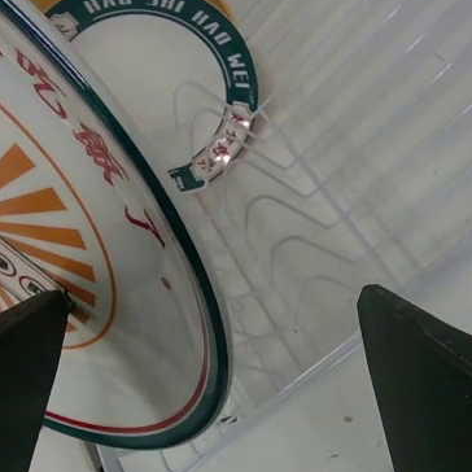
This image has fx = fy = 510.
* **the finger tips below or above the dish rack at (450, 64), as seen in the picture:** Below.
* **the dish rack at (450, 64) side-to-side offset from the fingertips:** 15.3 cm to the right.
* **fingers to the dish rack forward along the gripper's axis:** 22.2 cm.
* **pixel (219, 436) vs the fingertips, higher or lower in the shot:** Lower.
